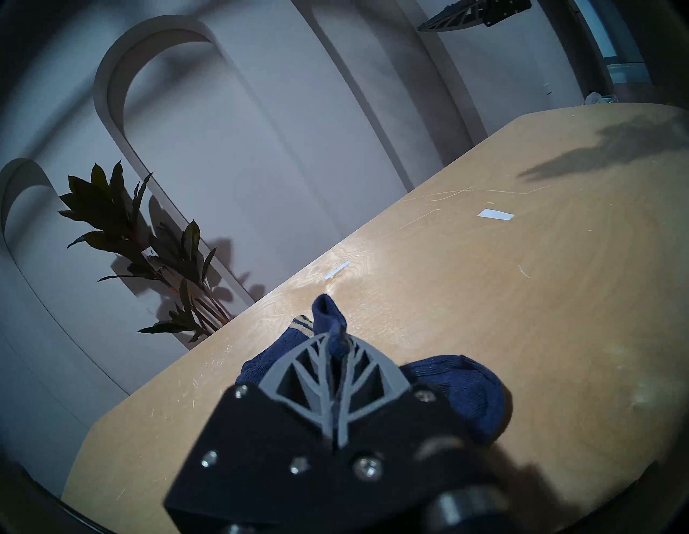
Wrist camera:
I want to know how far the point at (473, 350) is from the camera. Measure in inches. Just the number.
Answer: 6.4
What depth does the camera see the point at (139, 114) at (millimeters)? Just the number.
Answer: 1372
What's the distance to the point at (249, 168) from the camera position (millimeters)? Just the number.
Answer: 1635
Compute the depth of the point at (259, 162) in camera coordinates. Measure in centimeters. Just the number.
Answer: 164.0
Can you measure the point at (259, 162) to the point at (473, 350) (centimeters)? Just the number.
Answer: 174.7
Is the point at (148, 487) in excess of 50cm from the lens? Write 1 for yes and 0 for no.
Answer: 0
